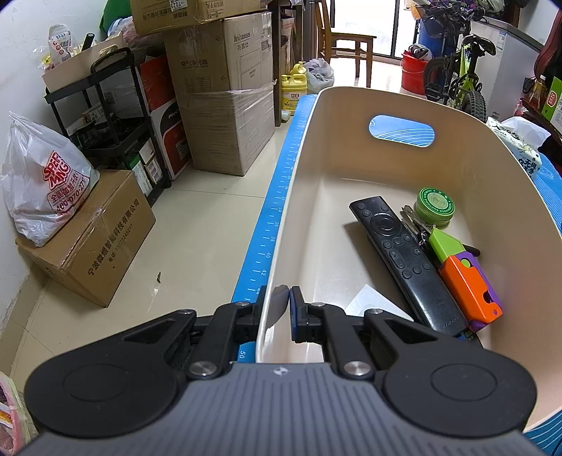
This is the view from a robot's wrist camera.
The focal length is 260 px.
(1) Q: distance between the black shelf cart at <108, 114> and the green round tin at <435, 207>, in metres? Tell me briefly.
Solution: roughly 0.834m
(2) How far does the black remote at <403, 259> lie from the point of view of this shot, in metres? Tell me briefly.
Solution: Looks like 0.201m.
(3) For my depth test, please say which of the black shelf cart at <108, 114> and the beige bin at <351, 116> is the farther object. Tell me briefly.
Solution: The black shelf cart sits farther back.
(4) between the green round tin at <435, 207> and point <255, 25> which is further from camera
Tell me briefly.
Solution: point <255, 25>
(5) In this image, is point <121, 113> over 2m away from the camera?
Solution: Nope.
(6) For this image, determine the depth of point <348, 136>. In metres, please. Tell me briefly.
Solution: Estimated at 0.277m.
